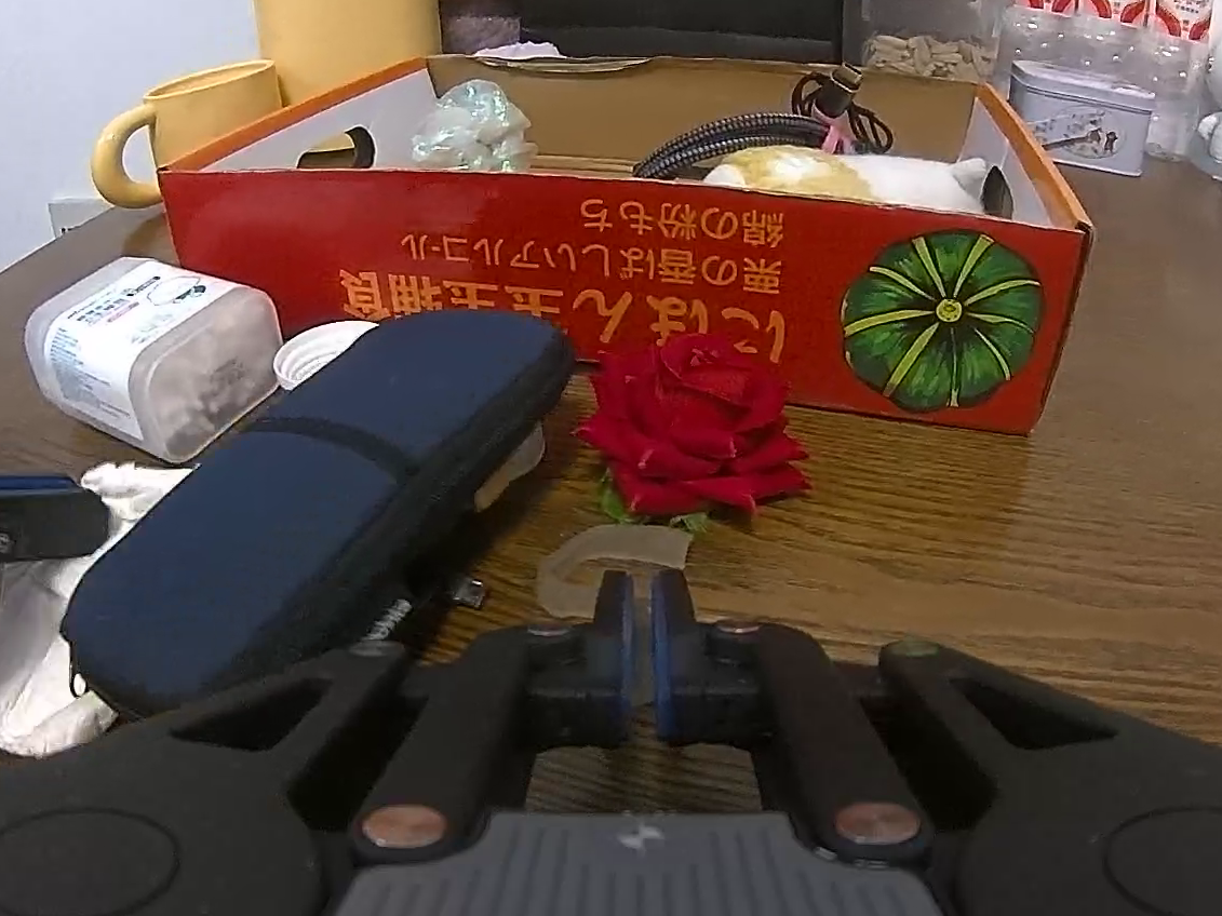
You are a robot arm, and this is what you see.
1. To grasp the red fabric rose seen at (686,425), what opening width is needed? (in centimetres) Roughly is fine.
The red fabric rose seen at (686,425): about 5 cm.
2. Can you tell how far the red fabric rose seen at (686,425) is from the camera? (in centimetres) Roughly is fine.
Somewhere near 19 cm.
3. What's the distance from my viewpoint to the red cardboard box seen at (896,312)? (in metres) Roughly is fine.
0.22 m from the camera.
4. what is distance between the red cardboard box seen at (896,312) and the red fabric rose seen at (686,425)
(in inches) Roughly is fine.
Approximately 3 in.
